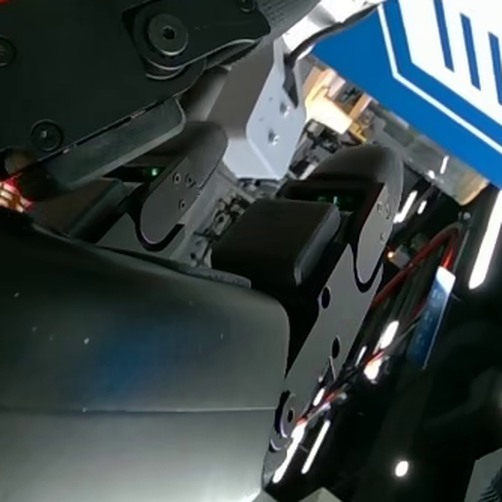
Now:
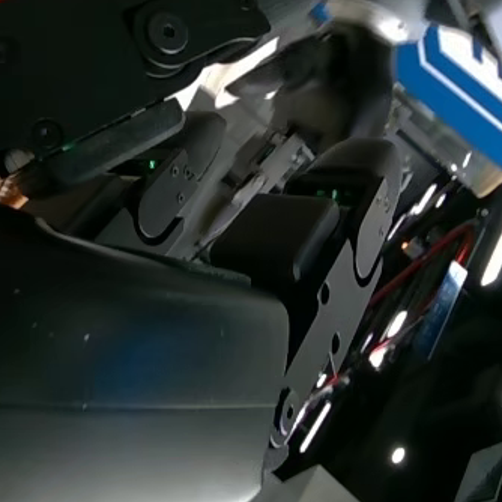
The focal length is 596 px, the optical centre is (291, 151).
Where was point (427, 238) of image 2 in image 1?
[412, 245]
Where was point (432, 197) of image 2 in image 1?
[413, 204]
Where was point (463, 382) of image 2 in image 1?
[460, 388]
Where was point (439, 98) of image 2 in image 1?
[413, 108]
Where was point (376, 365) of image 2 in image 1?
[372, 378]
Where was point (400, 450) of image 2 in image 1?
[403, 463]
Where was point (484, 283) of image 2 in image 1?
[472, 286]
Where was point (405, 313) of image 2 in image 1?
[396, 322]
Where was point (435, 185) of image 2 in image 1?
[415, 192]
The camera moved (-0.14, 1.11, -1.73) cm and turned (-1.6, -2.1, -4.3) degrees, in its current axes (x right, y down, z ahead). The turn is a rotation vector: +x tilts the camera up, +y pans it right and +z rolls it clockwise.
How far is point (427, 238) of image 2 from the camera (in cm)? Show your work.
Match in image 1: (412, 245)
Lens distortion: small
Without the rotation = (412, 245) rotated by (1.6, 2.1, 4.3) degrees = (428, 238)
Disparity in x = 428 - 427 = 1 px, too small to triangulate
Estimated depth ≈ 494.2 cm
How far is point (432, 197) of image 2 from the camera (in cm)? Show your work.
Match in image 1: (413, 204)
Lens distortion: small
Without the rotation = (413, 204) rotated by (1.6, 2.1, 4.3) degrees = (432, 198)
Disparity in y = 198 - 197 = 1 px, too small to triangulate
Estimated depth ≈ 487.3 cm
